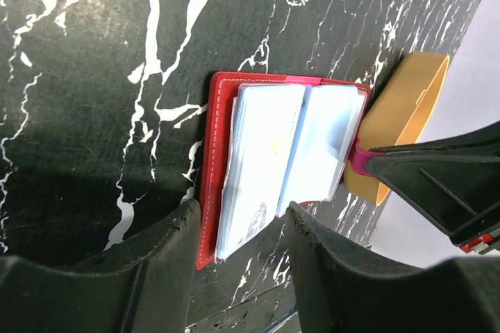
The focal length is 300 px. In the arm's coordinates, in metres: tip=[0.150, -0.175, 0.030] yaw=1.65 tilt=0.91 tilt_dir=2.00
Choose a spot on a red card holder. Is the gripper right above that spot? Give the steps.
Red card holder: at (228, 80)
Spot straight below the gripper: (231, 199)
Gap right in the picture ≈ 0.008 m
Gap up in the picture ≈ 0.058 m
Picture right, in the arm's axes = (cos(yaw), sin(yaw)) = (cos(1.65), sin(1.65)) = (-0.079, 0.997)
Picture up, in the arm's axes = (-sin(yaw), cos(yaw)) = (-0.997, -0.079)
Move = gap right × picture right + gap up × picture up = 0.008 × (-0.079, 0.997) + 0.058 × (-0.997, -0.079) = (-0.058, 0.003) m
Goal = tip + move = (0.150, -0.175) + (-0.058, 0.003) = (0.092, -0.172) m
Length of the move = √((-0.058)² + 0.003²) = 0.058 m
Lined up (within 0.02 m)? 0.058 ≥ 0.02, so no
